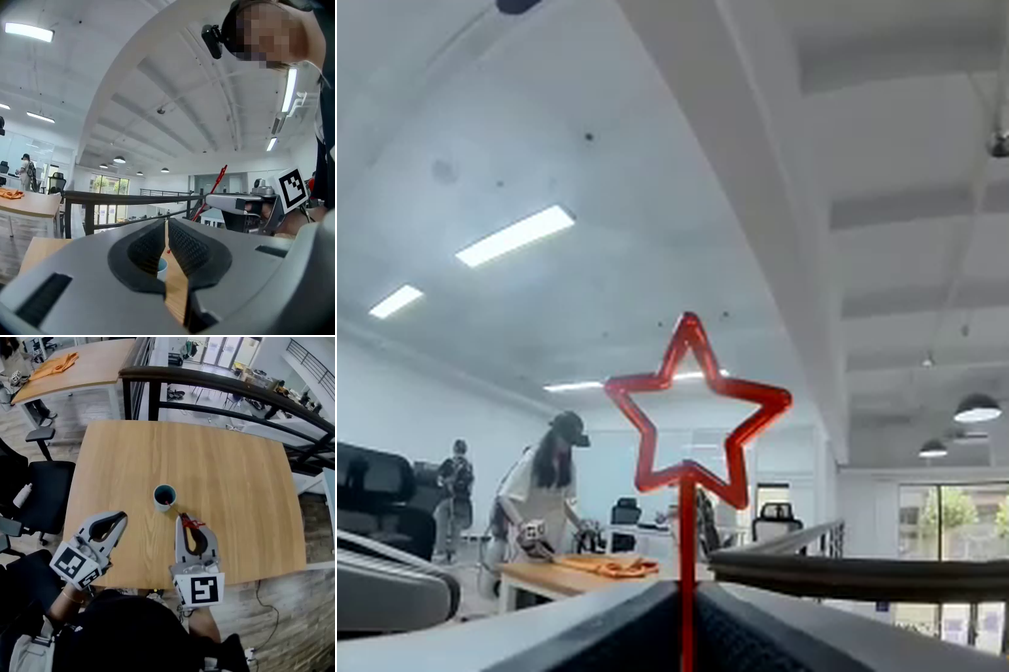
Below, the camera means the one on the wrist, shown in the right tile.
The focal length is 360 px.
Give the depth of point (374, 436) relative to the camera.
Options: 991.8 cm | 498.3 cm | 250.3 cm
498.3 cm
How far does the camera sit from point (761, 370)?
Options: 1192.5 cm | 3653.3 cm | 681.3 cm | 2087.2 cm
681.3 cm
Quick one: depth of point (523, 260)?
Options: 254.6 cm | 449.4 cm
449.4 cm
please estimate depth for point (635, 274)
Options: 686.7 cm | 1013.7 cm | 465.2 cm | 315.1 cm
465.2 cm
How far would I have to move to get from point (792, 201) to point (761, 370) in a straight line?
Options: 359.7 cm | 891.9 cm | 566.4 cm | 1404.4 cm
566.4 cm
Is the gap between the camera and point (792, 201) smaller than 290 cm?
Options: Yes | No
Yes
